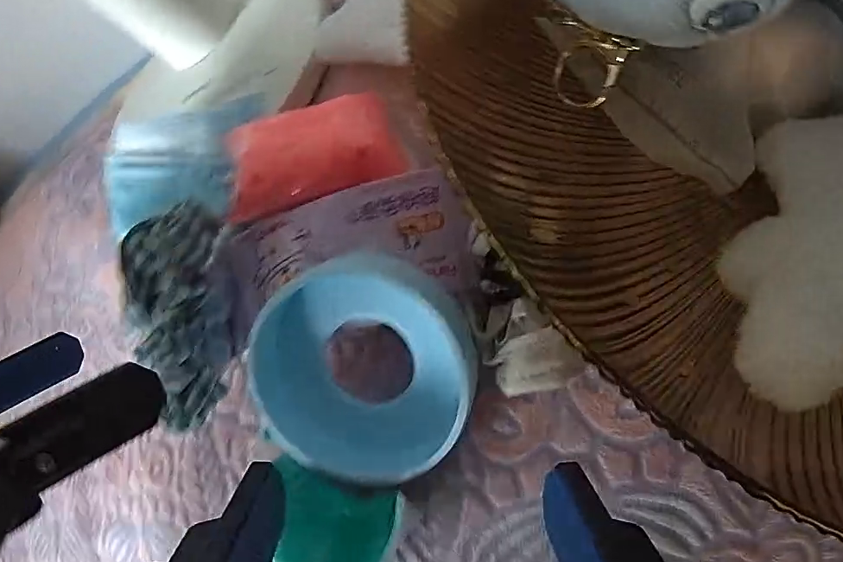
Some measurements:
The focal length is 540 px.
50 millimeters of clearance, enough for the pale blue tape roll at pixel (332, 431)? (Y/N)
N
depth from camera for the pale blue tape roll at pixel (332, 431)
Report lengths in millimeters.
165 millimeters
